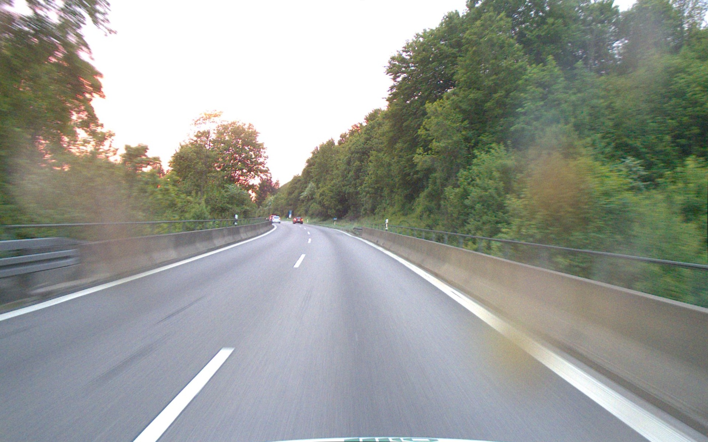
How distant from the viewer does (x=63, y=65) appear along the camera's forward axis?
18610 millimetres

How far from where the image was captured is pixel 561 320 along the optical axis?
7.73 m

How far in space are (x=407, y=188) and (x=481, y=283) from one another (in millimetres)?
55997

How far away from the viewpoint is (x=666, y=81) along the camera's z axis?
147 ft

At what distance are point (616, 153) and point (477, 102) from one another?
11435 millimetres

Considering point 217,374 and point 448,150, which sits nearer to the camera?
point 217,374

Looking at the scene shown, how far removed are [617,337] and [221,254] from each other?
1862 cm

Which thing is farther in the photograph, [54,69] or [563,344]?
[54,69]

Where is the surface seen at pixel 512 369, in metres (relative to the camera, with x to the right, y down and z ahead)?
(1.60, 1.52, 6.24)

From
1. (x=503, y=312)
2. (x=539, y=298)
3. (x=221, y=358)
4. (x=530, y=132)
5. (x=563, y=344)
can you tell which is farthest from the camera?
(x=530, y=132)

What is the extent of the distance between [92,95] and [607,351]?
53.6ft

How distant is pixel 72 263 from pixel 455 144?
1466 inches

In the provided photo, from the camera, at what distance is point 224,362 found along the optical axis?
251 inches

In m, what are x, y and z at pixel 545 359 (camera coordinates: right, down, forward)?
(2.07, 1.51, 6.62)

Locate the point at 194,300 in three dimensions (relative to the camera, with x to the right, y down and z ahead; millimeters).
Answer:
(-3019, 1457, 10908)

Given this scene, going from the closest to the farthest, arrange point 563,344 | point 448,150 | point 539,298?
1. point 563,344
2. point 539,298
3. point 448,150

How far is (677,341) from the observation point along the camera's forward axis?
5279mm

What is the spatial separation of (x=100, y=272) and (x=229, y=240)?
17.5 m

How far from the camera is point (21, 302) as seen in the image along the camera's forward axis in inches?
394

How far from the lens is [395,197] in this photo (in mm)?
70000

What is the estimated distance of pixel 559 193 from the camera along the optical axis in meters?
23.1

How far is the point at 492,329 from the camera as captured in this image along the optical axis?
8423 millimetres
